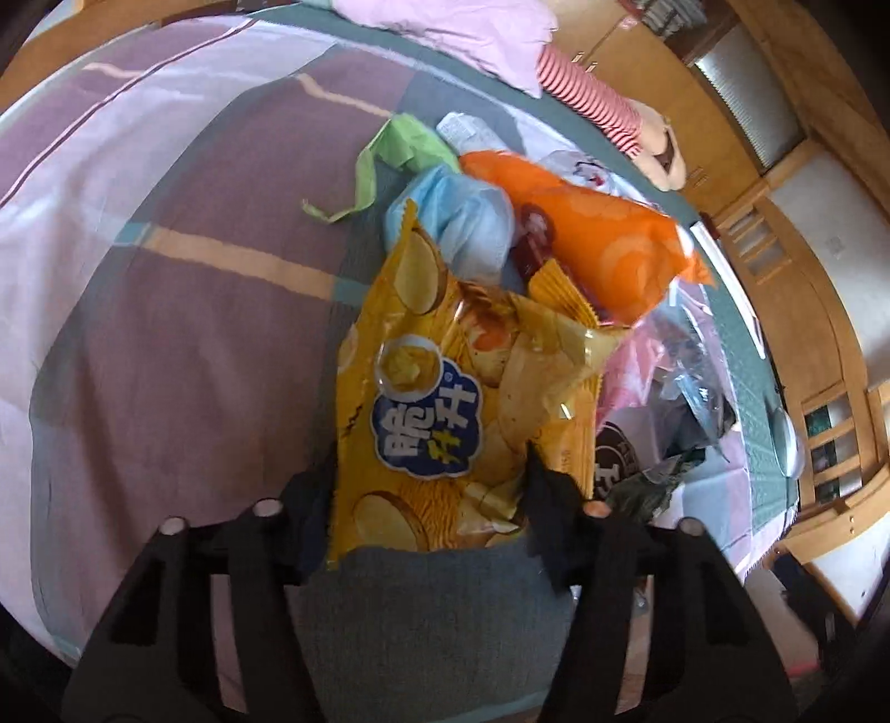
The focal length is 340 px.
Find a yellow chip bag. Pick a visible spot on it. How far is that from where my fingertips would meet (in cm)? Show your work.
Where the fingertips would meet: pixel (430, 446), depth ~ 13.1 cm
Yellow chip bag: pixel (452, 372), depth ~ 9.4 cm
Forward = object depth - fingertip depth = 9.4 - 13.1 = -3.7 cm
Right of the fingertips ~ 0.6 cm
Down from the fingertips ~ -3.1 cm
Distance = sqrt(forward**2 + right**2 + down**2) = sqrt((-3.7)**2 + 0.6**2 + (-3.1)**2) = 4.9 cm
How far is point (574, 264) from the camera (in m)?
0.145
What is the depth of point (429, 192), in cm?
15.3
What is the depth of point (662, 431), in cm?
22.2
